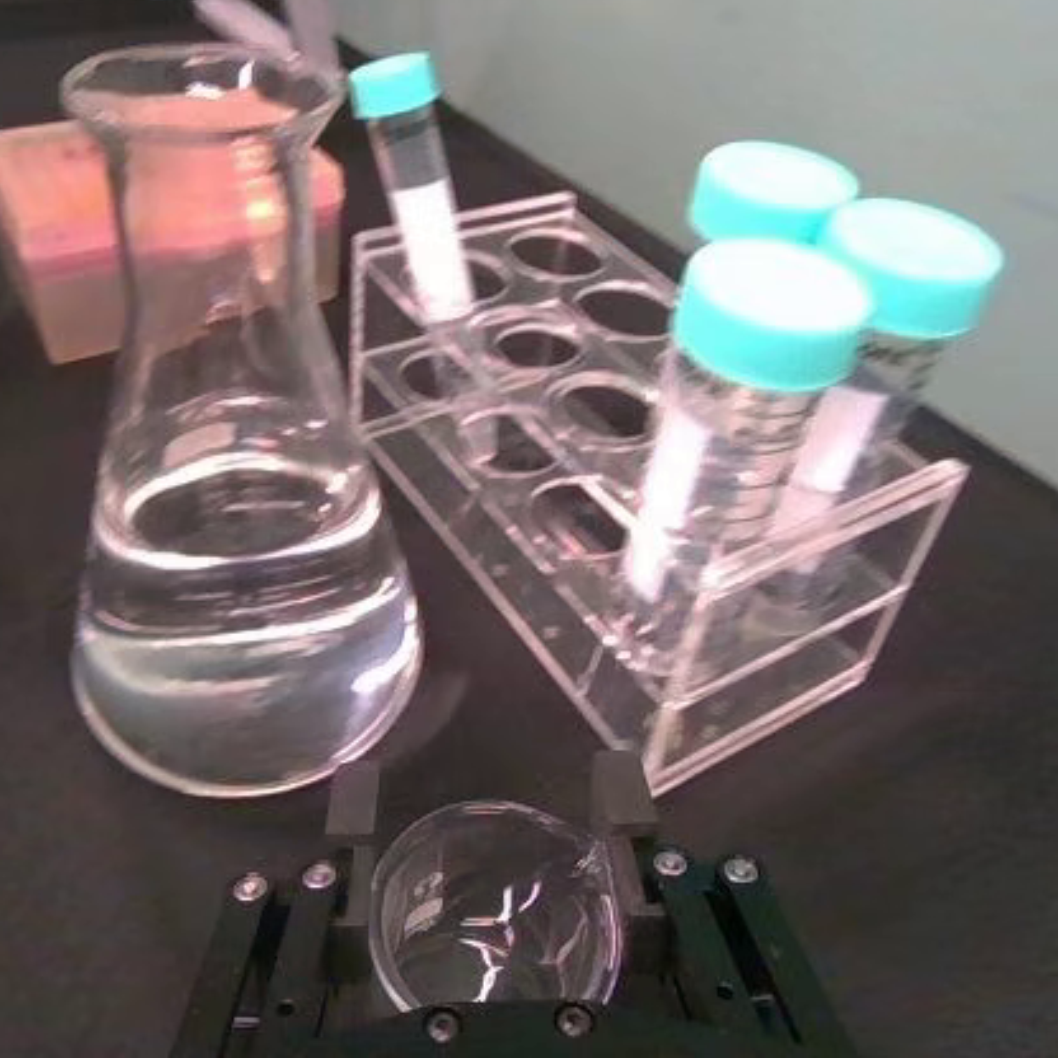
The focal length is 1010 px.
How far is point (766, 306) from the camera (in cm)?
17.4
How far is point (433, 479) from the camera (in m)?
0.317
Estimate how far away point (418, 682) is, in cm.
25.8
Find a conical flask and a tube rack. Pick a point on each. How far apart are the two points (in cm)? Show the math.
Conical flask: pixel (242, 548), depth ≈ 19.9 cm
Tube rack: pixel (659, 733), depth ≈ 22.3 cm
Difference across the image ≈ 9.8 cm
Depth difference = 22.3 − 19.9 = 2.4 cm
Total distance = √(difference across the image² + depth difference²) = √(9.8² + 2.4²) = 10.1 cm
